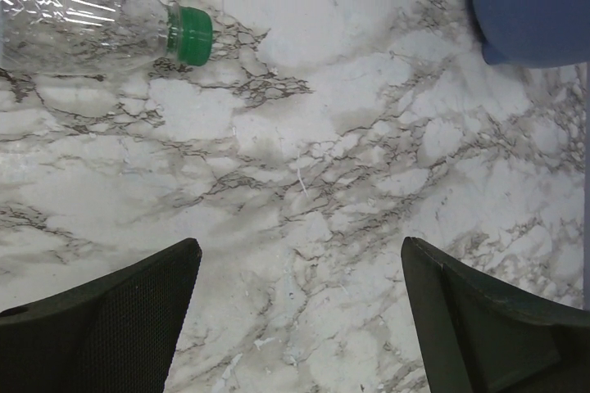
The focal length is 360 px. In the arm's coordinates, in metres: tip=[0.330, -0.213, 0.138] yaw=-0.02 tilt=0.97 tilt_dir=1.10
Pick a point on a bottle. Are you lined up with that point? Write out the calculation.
Bottle: pixel (61, 37)
Where the gripper would land, going straight down: (209, 220)
Error right in the image ≈ -0.084 m
Error up in the image ≈ 0.098 m
Image right, in the arm's axes = (cos(yaw), sin(yaw)) = (cos(-0.02), sin(-0.02)) = (1.000, -0.020)
Image up, in the arm's axes = (-sin(yaw), cos(yaw)) = (0.020, 1.000)
Move = error right * image right + error up * image up = -0.084 * (1.000, -0.020) + 0.098 * (0.020, 1.000) = (-0.082, 0.100) m
Target = tip + move = (0.330, -0.213) + (-0.082, 0.100) = (0.248, -0.113) m
Distance to move = sqrt((-0.082)^2 + 0.100^2) = 0.129 m
Lined up (within 0.02 m)? 0.129 >= 0.02, so no
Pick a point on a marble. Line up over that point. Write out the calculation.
Marble: pixel (346, 139)
Where the gripper would land, going straight down: (209, 220)
Error right in the image ≈ 0.123 m
Error up in the image ≈ 0.067 m
Image right, in the arm's axes = (cos(yaw), sin(yaw)) = (cos(-0.02), sin(-0.02)) = (1.000, -0.020)
Image up, in the arm's axes = (-sin(yaw), cos(yaw)) = (0.020, 1.000)
Move = error right * image right + error up * image up = 0.123 * (1.000, -0.020) + 0.067 * (0.020, 1.000) = (0.124, 0.065) m
Target = tip + move = (0.330, -0.213) + (0.124, 0.065) = (0.454, -0.148) m
Distance to move = sqrt(0.124^2 + 0.065^2) = 0.140 m
Lined up before moving (within 0.02 m)? 0.140 >= 0.02, so no
